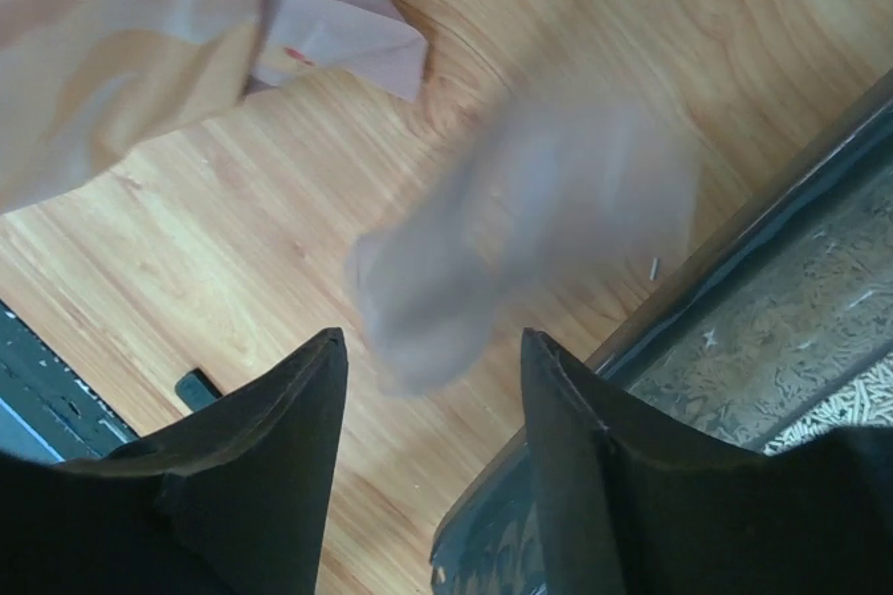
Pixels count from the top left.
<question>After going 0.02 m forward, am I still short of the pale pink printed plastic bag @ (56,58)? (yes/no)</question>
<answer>yes</answer>
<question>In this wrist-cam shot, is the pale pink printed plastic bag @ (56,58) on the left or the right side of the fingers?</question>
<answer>left</answer>
